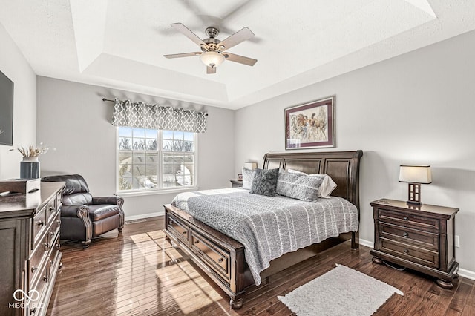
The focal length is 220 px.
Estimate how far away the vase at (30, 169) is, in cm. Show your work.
Endpoints: (30, 157), (30, 179)
Real span ≈ 22.7 cm
Span in pixels = 179 − 157 = 22 px
Depth = focal length × real span / span in pixels = 220 × 22.7 / 22 = 227.0 cm
